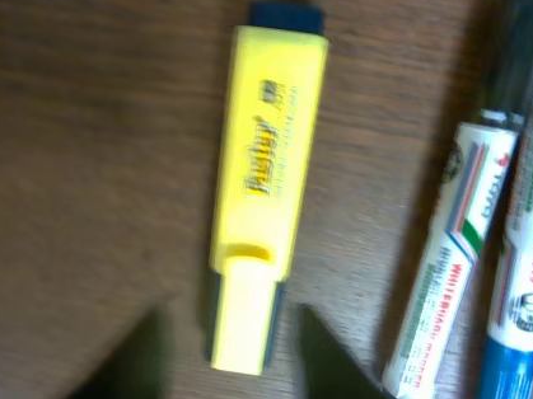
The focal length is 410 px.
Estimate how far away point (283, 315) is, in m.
0.149
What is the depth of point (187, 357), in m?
0.154
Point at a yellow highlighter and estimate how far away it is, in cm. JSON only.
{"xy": [280, 47], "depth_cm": 11.6}
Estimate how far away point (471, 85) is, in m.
0.129
